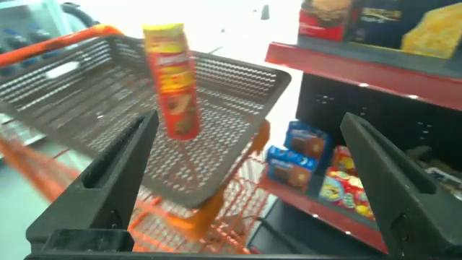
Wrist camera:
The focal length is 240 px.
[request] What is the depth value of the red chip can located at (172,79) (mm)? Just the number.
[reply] 349
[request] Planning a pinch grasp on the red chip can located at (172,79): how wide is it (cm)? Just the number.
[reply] 6.2
